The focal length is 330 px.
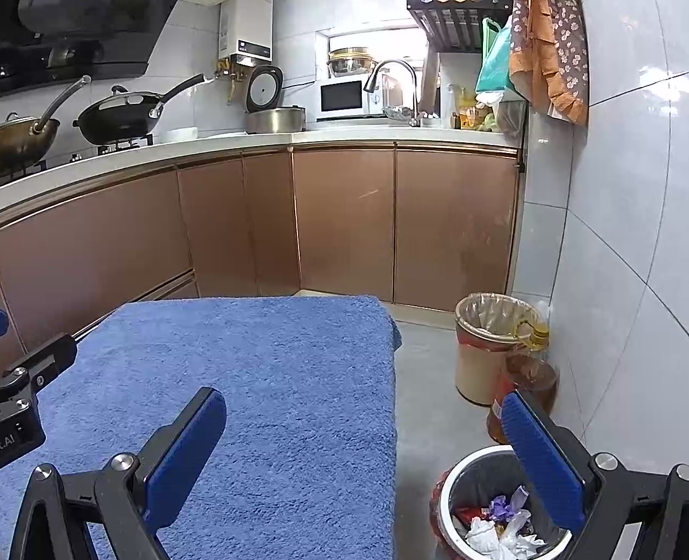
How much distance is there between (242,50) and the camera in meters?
1.411

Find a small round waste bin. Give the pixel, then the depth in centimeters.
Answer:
(499,515), 45.9 centimeters

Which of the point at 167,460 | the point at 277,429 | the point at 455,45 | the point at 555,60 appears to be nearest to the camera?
the point at 167,460

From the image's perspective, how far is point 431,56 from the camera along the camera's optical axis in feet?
4.497

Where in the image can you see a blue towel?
[272,407]

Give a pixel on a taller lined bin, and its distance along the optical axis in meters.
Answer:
(489, 348), 0.826 meters

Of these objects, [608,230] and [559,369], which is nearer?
[608,230]

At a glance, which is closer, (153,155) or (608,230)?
(608,230)

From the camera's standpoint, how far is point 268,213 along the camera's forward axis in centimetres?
125.9

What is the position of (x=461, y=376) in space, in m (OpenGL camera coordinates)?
(0.363, -0.299, -0.962)

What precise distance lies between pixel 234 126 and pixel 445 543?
199.5cm

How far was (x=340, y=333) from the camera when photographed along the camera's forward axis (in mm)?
512

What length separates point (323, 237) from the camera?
1420mm

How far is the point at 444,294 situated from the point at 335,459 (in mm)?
1087

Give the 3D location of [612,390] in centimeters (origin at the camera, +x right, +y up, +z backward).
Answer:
(42.4, -17.2, -38.0)

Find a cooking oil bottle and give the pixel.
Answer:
[527,380]

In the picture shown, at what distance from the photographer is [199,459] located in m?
0.084

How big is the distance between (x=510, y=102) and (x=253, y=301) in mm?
872

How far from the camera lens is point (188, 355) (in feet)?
1.539

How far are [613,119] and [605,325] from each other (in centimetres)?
40.5

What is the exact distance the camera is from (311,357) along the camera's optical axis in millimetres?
458
